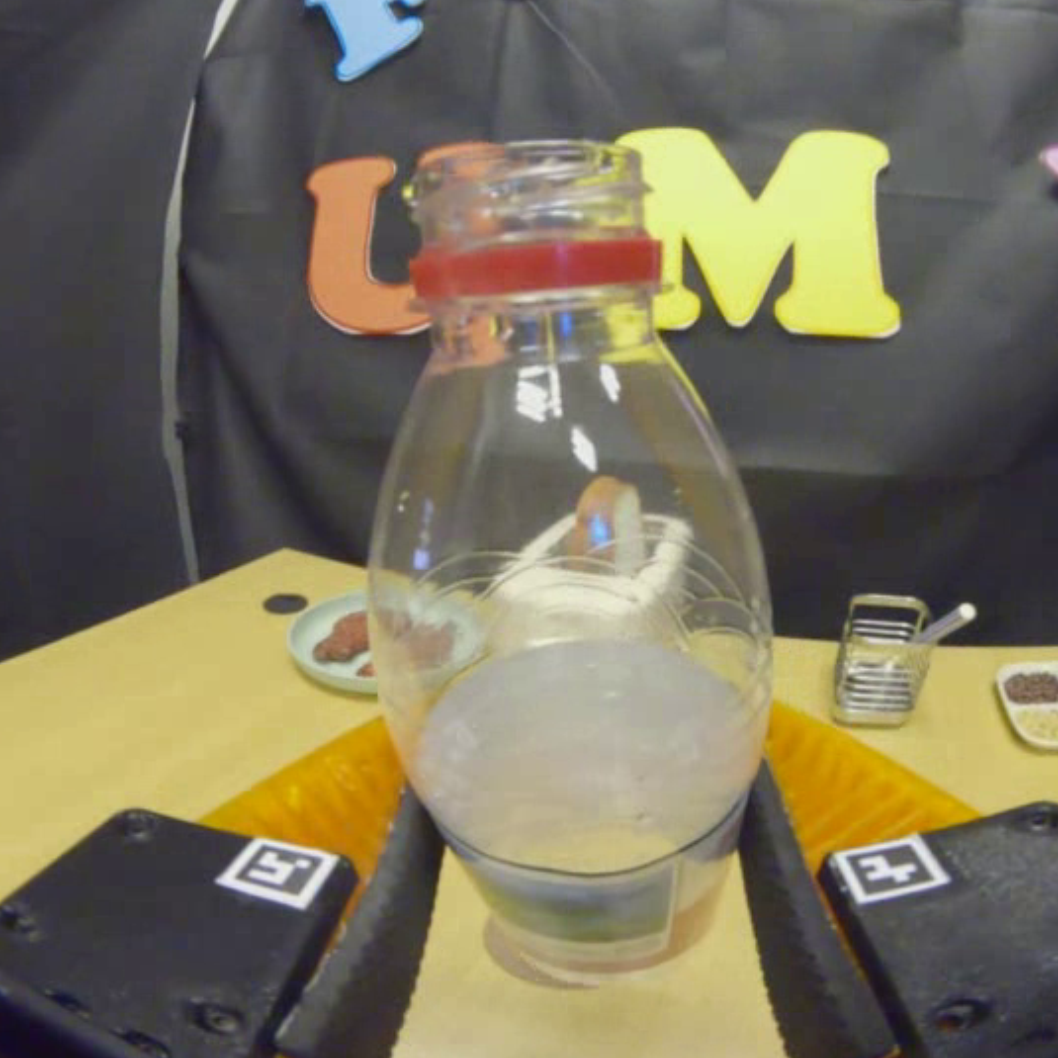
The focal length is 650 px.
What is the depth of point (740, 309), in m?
0.69
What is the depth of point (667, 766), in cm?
8.6
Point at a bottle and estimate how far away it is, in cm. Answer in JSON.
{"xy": [562, 562], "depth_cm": 8.2}
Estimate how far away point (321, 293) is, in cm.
88.3
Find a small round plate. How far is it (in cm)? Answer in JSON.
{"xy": [307, 631], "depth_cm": 59.5}
